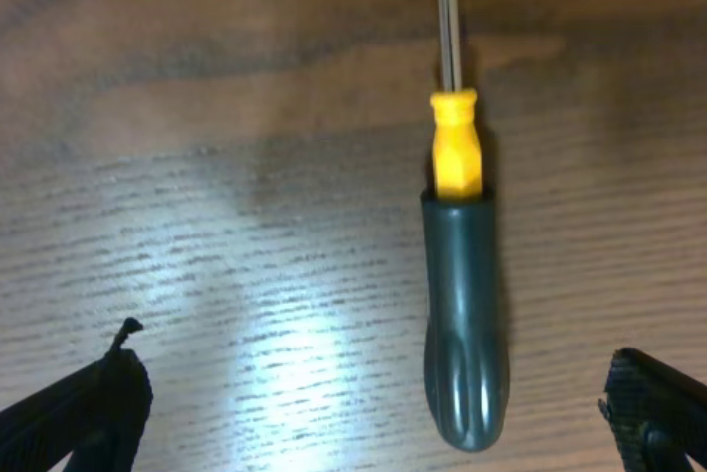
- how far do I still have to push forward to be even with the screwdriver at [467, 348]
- about 2 cm
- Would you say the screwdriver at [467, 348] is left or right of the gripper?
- right
